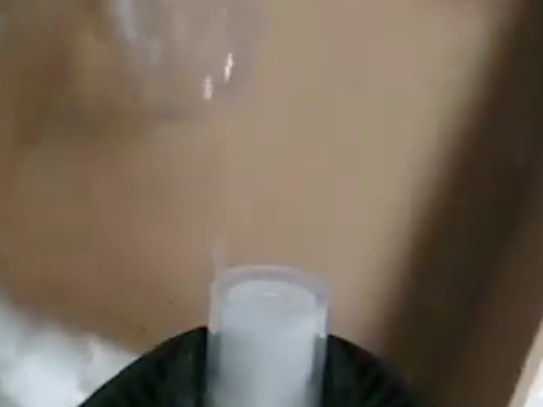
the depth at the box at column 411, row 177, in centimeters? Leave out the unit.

24.1

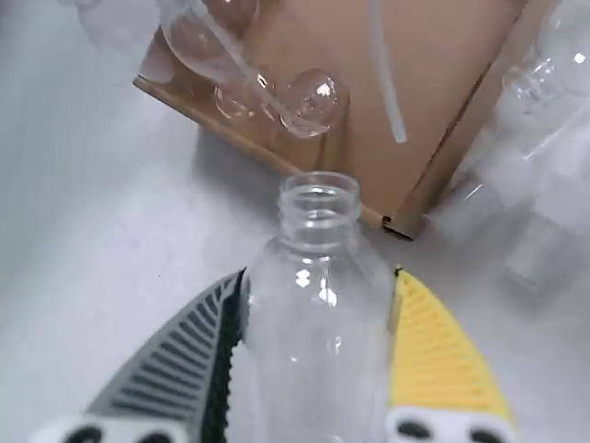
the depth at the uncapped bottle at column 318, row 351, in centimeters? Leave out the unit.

13.1

